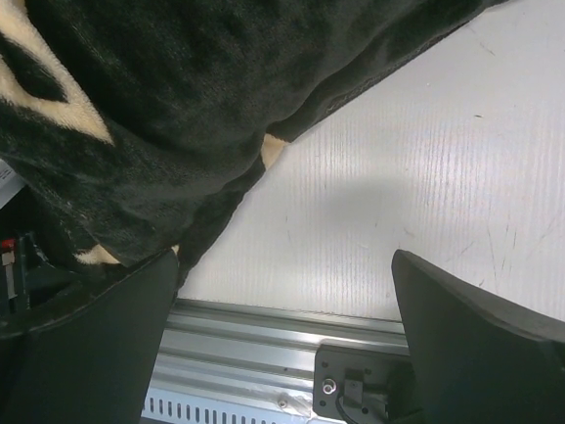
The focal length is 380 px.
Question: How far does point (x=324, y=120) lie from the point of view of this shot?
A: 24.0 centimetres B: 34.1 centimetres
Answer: B

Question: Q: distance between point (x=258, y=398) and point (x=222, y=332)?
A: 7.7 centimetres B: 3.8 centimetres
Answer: A

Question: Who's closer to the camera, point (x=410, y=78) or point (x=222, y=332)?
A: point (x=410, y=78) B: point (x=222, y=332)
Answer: A

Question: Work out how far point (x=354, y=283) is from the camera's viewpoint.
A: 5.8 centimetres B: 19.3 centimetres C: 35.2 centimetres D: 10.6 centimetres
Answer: C

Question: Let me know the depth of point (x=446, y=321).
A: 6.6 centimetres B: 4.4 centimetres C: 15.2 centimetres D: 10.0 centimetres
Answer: D

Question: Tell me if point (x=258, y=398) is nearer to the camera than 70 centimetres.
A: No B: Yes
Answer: B

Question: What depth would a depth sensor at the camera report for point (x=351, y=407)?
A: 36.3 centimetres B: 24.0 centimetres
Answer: A

